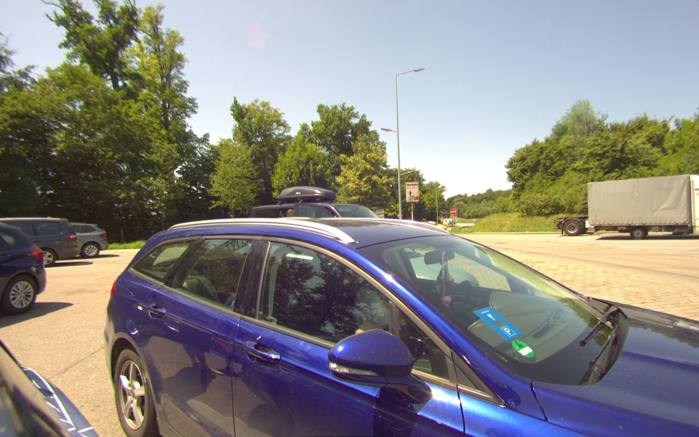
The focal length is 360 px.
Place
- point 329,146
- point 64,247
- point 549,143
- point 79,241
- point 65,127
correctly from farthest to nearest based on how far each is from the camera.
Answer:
point 329,146
point 549,143
point 65,127
point 79,241
point 64,247

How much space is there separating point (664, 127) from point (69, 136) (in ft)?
184

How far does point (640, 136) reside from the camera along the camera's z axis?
117 ft

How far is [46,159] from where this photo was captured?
74.3ft

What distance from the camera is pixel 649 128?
40191 millimetres

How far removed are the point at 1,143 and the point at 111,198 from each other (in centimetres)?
613

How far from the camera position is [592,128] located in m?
42.1

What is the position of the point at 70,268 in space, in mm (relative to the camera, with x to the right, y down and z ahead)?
(-9369, 1719, 12429)

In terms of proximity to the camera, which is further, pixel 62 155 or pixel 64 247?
pixel 62 155

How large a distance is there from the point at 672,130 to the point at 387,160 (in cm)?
3611

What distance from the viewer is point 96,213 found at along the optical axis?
2750cm

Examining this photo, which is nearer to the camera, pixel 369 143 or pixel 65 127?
pixel 369 143

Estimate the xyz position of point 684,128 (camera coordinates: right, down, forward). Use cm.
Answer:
(3402, -867, 3631)

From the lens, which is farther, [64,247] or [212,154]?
[212,154]

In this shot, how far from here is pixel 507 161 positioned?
49715 mm

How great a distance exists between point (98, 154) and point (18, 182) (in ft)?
15.5

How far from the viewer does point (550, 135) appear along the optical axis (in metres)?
58.8

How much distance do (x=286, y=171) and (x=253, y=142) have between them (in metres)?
14.3

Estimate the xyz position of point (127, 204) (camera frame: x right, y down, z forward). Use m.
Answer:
(-16.61, -0.92, 27.85)

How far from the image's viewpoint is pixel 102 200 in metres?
27.8

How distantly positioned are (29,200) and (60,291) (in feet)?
59.9

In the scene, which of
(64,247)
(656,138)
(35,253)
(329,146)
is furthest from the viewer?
(329,146)

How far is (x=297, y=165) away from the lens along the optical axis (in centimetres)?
3504
